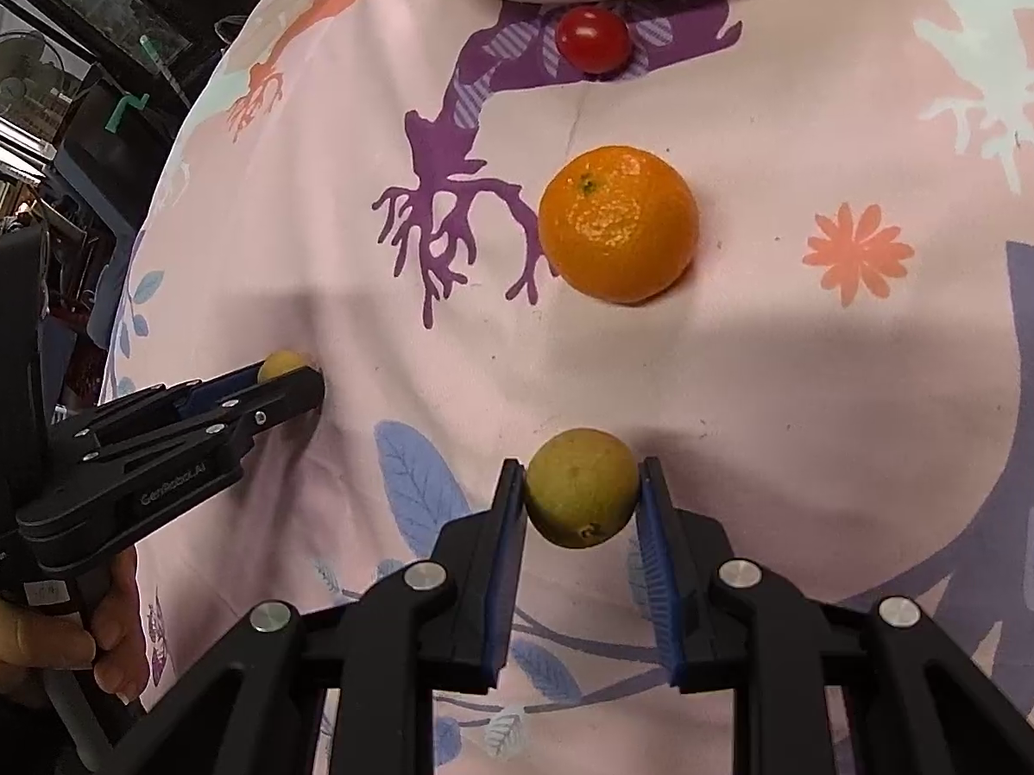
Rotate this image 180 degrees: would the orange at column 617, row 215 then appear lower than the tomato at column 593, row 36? no
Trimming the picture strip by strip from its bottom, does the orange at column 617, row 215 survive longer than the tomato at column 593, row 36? no
